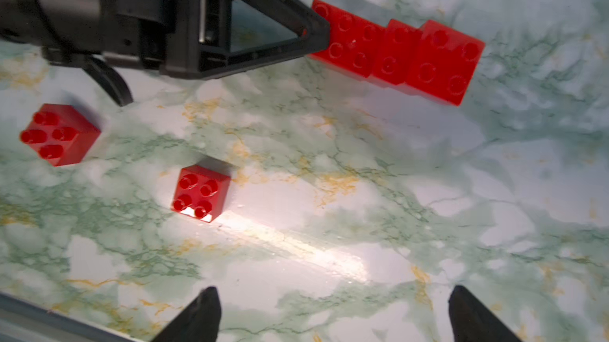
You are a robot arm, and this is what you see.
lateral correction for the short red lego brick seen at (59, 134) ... Left.
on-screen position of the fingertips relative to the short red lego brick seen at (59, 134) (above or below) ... Below.
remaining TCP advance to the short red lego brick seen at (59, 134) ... 11.2 cm.
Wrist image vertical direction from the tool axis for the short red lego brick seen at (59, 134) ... Up.
